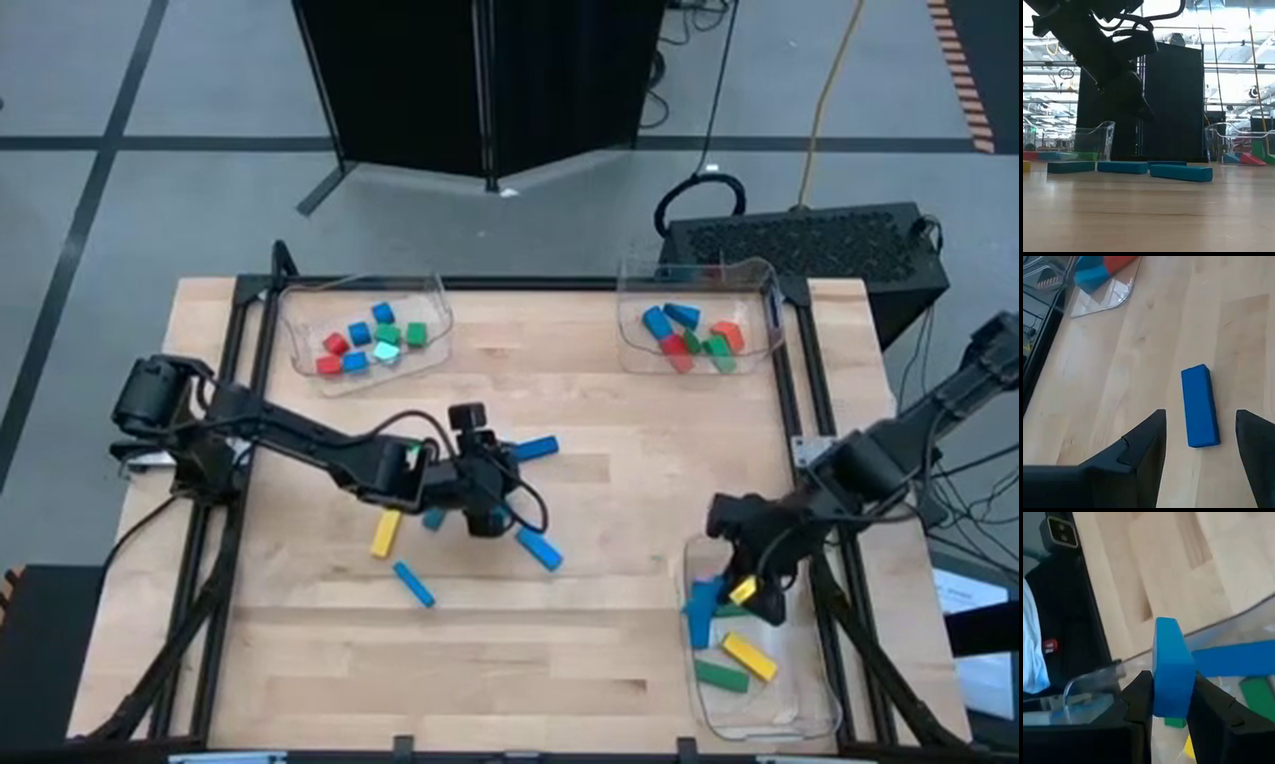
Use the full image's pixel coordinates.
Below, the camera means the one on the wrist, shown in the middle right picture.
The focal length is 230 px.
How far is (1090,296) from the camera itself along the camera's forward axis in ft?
1.308

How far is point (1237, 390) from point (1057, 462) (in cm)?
23.2

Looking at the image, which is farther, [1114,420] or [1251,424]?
[1114,420]

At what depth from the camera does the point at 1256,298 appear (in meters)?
0.214

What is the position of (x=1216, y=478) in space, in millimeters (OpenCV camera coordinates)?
(54, 77, 175)

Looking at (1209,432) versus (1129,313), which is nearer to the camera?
(1209,432)

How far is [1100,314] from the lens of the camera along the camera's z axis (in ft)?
1.201

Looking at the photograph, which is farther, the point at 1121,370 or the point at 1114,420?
the point at 1121,370

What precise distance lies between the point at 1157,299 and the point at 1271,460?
270mm

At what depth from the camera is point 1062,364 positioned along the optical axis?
1.225 ft

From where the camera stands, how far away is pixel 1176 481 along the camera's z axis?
19.4 centimetres

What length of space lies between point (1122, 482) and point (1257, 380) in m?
0.167

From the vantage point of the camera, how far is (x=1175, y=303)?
0.912ft

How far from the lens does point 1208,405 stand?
18.6cm

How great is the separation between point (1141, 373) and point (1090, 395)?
83 millimetres

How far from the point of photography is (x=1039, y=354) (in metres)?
0.408

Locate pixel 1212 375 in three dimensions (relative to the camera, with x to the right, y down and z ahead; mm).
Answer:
(61, -6, 211)

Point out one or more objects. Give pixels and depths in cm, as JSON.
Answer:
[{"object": "blue bar", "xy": [1199, 406], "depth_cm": 19.1}]
